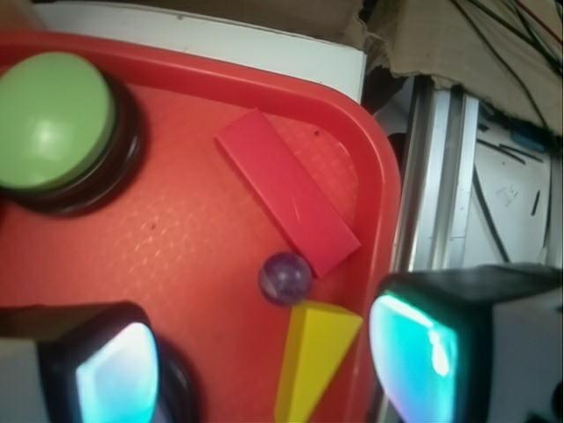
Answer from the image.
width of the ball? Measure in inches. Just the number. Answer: 1.0
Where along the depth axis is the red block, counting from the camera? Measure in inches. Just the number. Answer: 5.9
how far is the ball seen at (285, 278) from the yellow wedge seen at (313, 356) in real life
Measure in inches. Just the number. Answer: 1.4
